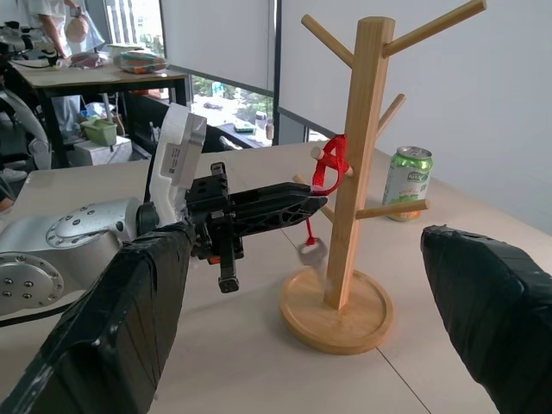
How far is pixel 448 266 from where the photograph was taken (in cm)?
8.5

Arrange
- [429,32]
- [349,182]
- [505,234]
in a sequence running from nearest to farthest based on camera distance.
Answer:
[429,32], [349,182], [505,234]

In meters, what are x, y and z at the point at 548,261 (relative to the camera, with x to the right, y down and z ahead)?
(0.387, 0.077, 0.466)

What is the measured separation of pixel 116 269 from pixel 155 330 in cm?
1.6

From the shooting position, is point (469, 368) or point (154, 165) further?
point (154, 165)

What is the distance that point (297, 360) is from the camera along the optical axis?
32.1cm

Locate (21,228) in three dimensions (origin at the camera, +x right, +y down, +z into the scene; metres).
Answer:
(-0.187, 0.016, 0.252)

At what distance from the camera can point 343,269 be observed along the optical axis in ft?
1.05

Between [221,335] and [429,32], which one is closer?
[429,32]

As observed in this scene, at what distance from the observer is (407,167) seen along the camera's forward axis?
0.49 metres

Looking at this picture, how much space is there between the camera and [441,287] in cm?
8.9

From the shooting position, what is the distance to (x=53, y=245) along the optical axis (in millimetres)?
234

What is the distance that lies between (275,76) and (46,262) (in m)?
1.22

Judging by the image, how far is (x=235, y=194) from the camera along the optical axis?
10.52 inches

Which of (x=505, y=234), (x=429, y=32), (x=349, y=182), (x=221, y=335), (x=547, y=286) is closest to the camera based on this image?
(x=547, y=286)

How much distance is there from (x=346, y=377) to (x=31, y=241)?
28.1 centimetres

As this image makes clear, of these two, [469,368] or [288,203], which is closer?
[469,368]

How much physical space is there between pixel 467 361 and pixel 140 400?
2.86 inches

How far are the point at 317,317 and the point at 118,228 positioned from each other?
8.52 inches

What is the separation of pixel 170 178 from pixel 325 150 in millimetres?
116

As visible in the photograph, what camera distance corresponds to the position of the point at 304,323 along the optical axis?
345 mm

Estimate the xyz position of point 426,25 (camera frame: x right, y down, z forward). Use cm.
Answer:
(10.1, -11.8, 21.8)

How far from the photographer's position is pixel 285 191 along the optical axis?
0.873ft
